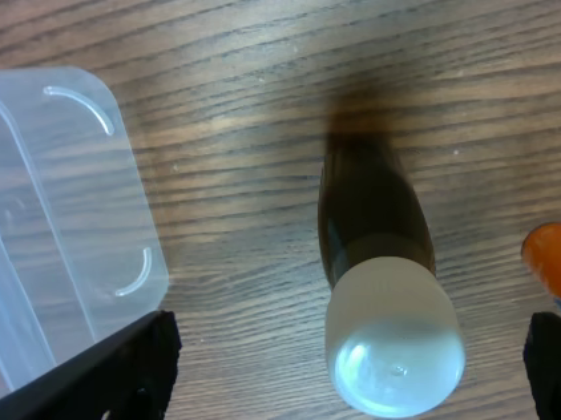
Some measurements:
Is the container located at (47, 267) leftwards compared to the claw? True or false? True.
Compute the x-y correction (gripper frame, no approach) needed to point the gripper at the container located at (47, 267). Left: 14.4 cm, down: 5.3 cm.
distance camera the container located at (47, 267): 20.5 cm.
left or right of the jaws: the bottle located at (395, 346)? Right.
